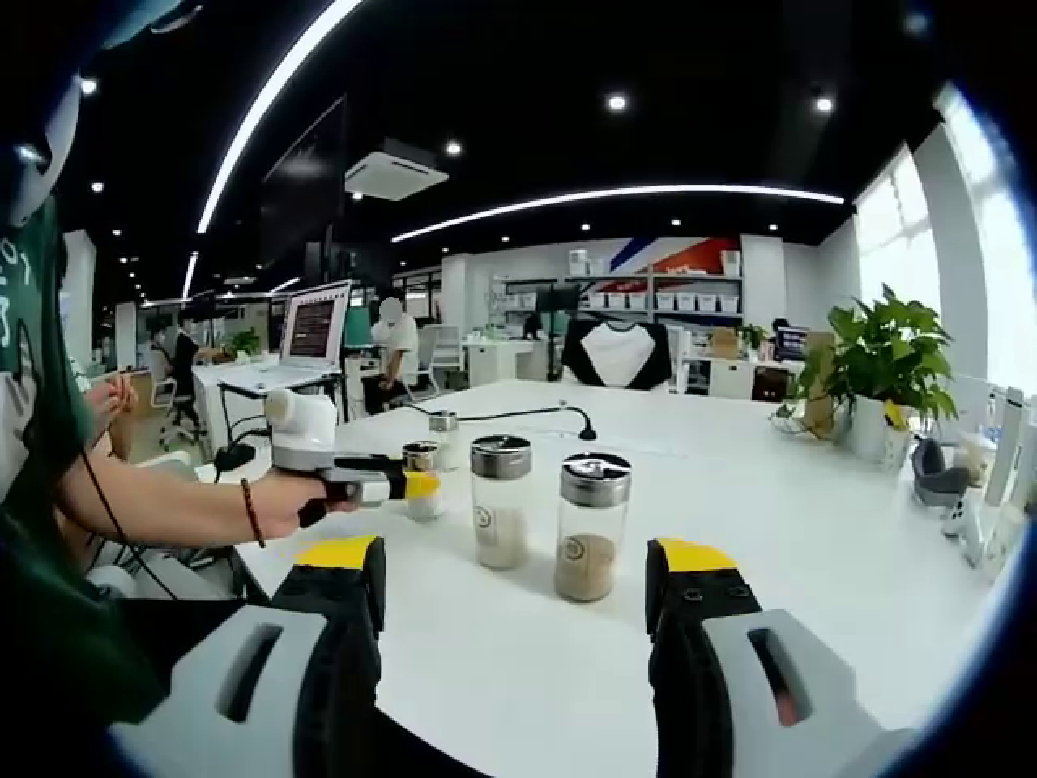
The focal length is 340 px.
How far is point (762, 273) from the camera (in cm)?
381.5
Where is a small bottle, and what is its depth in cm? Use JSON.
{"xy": [503, 457], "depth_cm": 27.4}
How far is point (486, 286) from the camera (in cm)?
583.3
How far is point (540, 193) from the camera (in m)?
4.11
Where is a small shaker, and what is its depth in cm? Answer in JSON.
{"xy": [418, 454], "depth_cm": 35.9}
